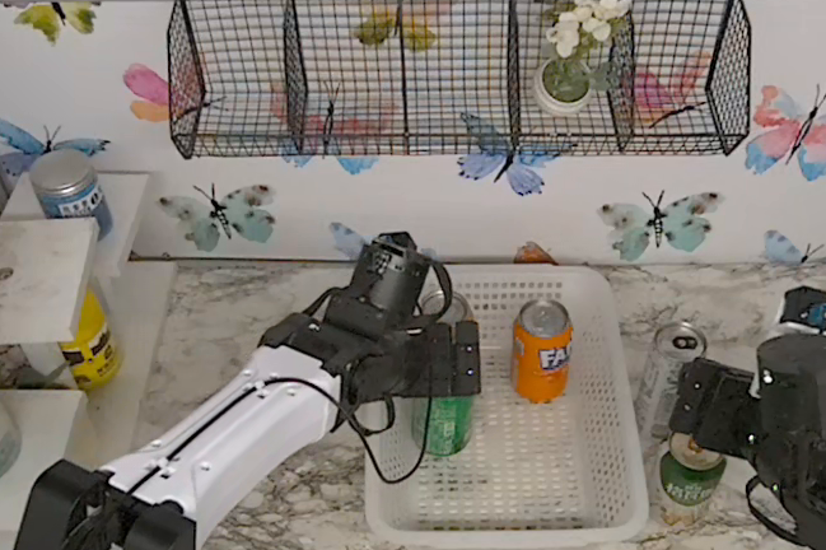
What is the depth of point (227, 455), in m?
0.567
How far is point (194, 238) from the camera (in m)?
1.246
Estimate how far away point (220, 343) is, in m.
1.158
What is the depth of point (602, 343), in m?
1.030
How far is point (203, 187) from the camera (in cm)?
118.1
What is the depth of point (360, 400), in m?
0.691
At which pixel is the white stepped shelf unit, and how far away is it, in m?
(113, 262), 1.021 m
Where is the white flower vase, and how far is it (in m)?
(584, 36), 0.908 m
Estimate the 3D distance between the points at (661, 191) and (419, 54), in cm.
36.2
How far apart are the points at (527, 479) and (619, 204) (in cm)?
38.1
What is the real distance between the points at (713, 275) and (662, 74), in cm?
30.1
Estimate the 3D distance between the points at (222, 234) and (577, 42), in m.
0.550
